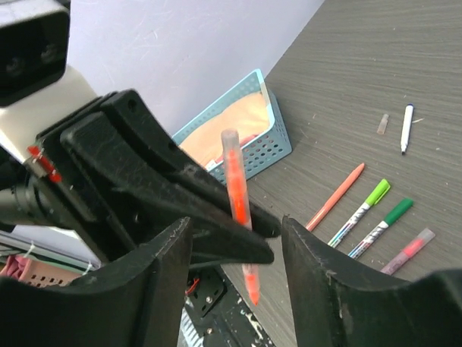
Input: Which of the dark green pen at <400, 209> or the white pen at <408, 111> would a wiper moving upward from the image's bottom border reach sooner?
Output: The dark green pen
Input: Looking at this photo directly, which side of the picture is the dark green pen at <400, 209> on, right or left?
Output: Right
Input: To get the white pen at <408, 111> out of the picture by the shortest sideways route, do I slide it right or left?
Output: Right
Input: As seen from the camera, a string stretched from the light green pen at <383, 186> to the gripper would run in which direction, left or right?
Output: Left
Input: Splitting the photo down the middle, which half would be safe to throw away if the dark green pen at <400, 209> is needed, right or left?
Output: Left
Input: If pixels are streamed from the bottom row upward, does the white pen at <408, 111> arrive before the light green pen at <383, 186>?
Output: No
